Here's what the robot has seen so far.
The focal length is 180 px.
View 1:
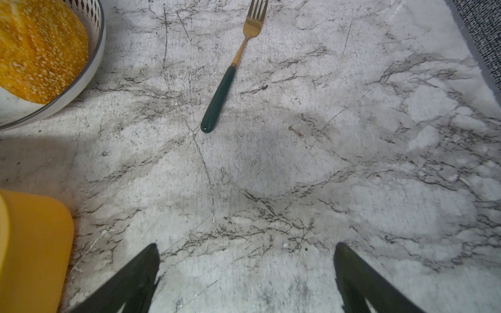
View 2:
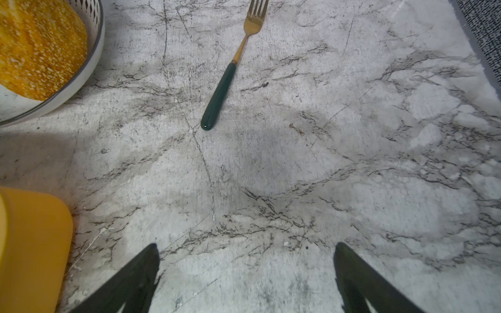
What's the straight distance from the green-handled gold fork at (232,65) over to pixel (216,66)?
2.3 cm
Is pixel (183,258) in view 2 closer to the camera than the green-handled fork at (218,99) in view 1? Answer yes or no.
yes
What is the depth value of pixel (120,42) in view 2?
23.8 cm
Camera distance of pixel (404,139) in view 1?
20.4 cm
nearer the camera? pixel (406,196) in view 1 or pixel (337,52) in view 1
pixel (406,196) in view 1
